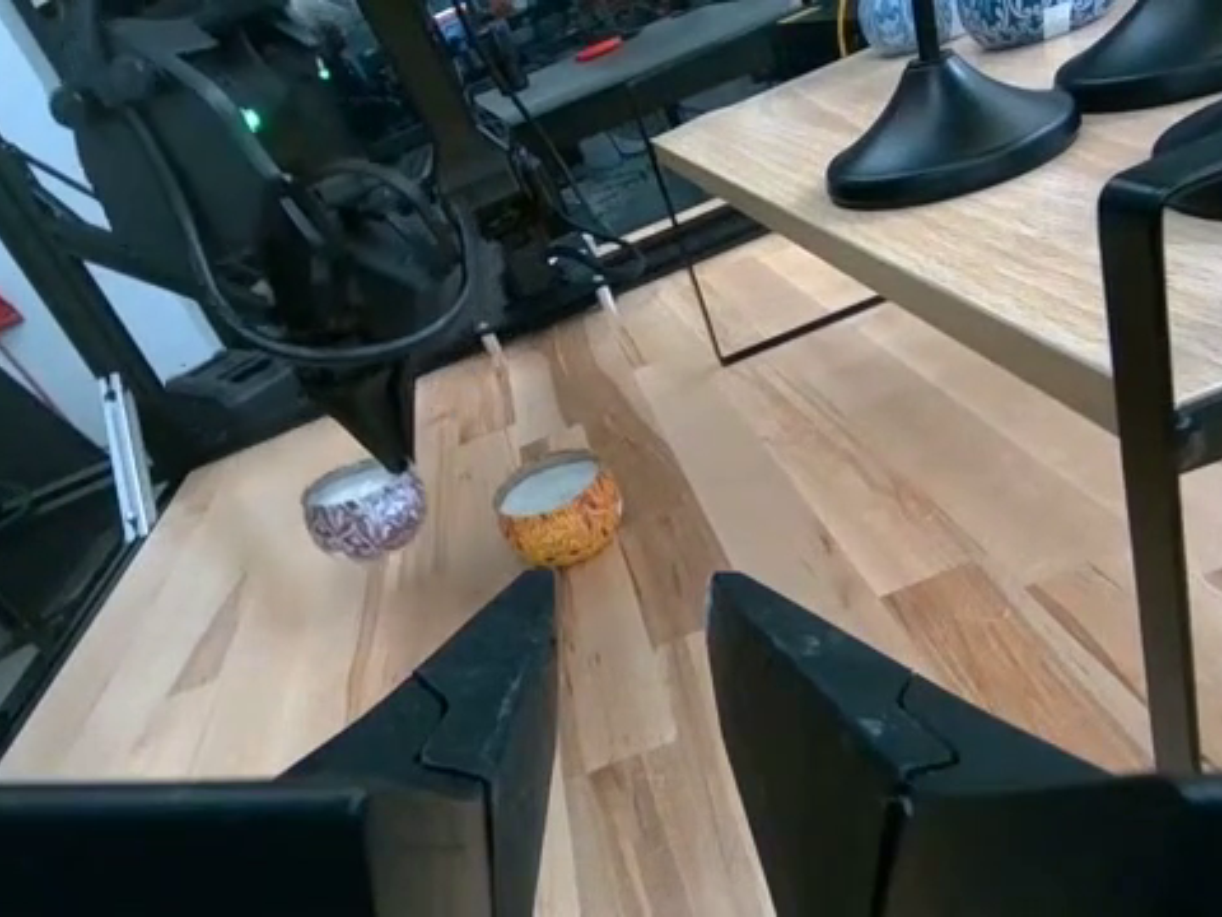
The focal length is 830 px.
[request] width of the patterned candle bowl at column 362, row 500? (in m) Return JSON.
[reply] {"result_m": 0.064}
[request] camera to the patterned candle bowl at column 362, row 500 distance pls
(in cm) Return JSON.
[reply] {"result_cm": 42.6}
